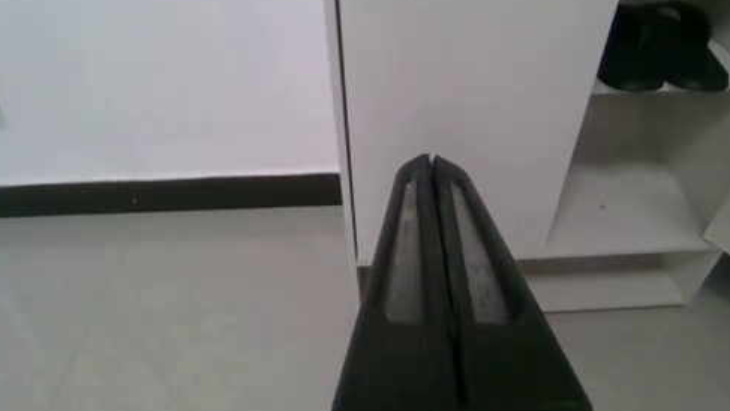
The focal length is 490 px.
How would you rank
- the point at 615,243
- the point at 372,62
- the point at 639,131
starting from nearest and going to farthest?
1. the point at 372,62
2. the point at 615,243
3. the point at 639,131

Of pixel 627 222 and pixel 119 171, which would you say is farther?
pixel 119 171

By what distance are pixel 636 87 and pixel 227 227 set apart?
0.615m

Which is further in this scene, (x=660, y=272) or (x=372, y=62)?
(x=660, y=272)

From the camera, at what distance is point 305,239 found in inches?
30.68

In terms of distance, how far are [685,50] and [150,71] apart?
66.6 cm

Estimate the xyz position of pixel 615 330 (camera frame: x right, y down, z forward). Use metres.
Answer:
(0.349, 0.175, 0.662)

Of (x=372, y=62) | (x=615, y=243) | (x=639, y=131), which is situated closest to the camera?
(x=372, y=62)

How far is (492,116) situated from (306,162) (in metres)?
0.399

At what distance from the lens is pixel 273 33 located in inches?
25.60

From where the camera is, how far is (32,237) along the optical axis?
2.618ft

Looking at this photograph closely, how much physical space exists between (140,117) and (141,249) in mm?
203

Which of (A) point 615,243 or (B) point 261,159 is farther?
(B) point 261,159

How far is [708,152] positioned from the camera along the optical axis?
578 mm

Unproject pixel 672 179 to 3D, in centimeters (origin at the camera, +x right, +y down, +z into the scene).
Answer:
(42.9, -3.7, 65.3)

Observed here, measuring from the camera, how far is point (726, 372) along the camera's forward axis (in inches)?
24.21

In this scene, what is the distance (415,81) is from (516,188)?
17.2 centimetres

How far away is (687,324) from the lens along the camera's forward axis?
66.4 cm

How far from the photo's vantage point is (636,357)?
634 mm

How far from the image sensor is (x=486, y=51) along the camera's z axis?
407 mm

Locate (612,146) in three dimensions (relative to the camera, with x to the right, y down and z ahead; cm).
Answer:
(37.0, -8.9, 70.5)

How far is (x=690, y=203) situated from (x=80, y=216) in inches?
36.36

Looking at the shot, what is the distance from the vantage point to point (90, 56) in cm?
66.6
